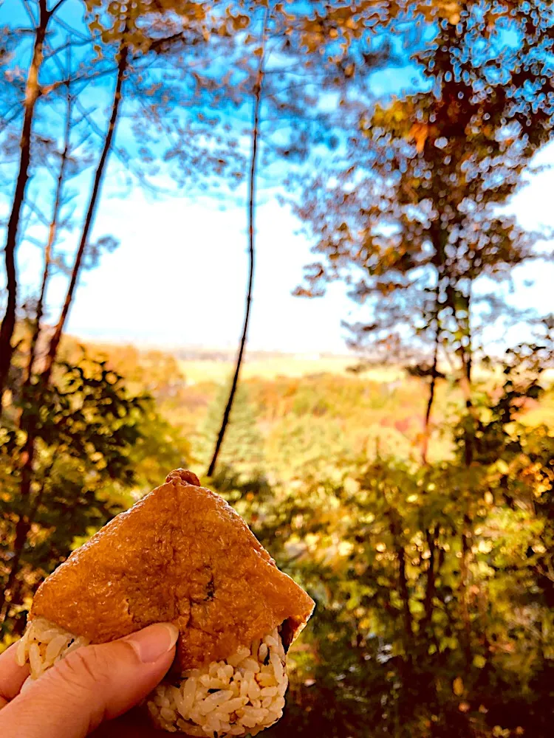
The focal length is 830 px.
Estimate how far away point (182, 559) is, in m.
0.265
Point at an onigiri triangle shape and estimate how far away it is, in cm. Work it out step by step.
Position in the image: (176, 578)
Edge pixels: (49, 576), (302, 589)
Apparent size = sqrt((302 - 49)**2 + (589 - 576)**2) = 253 px
True size ~ 8.0 cm
Depth = focal length * true size / apparent size = 830 * 8.0 / 253 = 26.2 cm
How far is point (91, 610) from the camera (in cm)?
25.9
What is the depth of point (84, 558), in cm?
26.4
